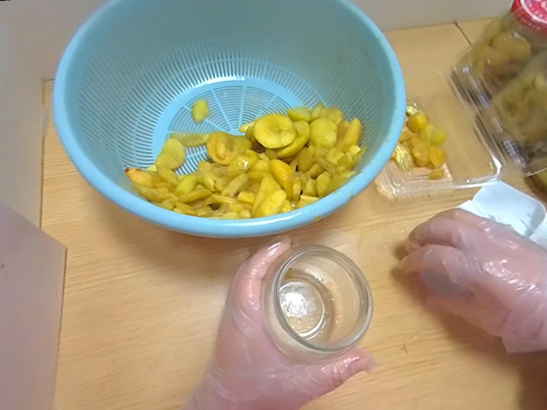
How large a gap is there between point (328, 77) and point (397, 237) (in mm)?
214

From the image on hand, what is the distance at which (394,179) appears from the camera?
38.3 cm

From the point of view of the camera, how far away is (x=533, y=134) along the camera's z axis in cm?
37.5

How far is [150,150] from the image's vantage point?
358 mm

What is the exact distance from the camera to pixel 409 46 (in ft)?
1.682

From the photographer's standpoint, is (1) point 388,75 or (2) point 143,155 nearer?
(1) point 388,75

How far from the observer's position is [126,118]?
1.107 ft

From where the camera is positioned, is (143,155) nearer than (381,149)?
No

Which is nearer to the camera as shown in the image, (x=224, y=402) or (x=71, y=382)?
(x=224, y=402)

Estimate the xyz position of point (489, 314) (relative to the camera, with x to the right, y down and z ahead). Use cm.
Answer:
(18.2, 9.2, 26.8)

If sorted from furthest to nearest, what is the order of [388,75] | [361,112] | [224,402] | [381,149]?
[361,112], [388,75], [381,149], [224,402]

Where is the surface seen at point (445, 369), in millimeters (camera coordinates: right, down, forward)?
(165, 158, 306)

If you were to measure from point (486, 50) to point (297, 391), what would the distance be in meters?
0.455

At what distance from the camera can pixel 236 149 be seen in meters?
0.344

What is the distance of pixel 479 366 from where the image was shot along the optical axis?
0.310 metres

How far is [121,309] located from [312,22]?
15.23 inches

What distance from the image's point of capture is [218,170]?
0.331 m

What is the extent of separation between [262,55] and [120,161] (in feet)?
0.798

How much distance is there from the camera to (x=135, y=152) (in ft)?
1.110

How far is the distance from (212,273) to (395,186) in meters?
0.245

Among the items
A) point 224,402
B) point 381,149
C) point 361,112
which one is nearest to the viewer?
point 224,402

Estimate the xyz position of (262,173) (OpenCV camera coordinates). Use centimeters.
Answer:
(-1.3, -3.5, 32.4)

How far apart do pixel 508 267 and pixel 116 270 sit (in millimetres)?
357
